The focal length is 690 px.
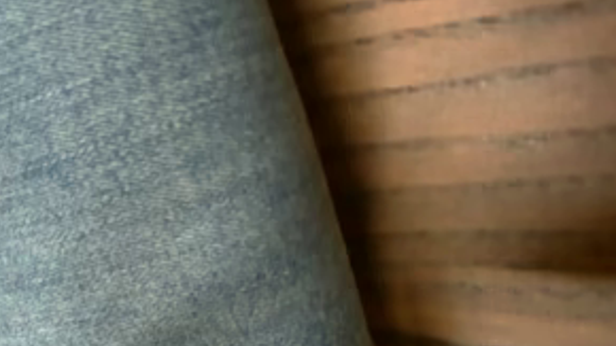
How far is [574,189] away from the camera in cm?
11.8

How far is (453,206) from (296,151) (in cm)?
3.0

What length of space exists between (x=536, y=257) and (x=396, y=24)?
4.6 cm

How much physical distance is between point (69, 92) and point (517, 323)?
89 mm

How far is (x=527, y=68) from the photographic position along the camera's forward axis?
117mm

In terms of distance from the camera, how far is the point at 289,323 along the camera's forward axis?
0.12 m

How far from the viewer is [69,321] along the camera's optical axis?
127 mm

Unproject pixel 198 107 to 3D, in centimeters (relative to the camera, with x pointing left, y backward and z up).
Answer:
(1.8, -11.4, 1.1)

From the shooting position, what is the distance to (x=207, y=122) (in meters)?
0.11

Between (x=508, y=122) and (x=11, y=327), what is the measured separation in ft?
0.34

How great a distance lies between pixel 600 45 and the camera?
11.3 cm

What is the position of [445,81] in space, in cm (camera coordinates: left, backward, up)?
(-2.2, -12.2, 1.5)

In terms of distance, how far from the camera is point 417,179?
0.417 ft

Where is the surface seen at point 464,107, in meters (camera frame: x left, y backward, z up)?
(-0.026, -0.122, 0.011)

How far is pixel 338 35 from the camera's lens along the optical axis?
127mm

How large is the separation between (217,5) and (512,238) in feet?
0.21

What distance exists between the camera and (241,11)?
0.12 meters
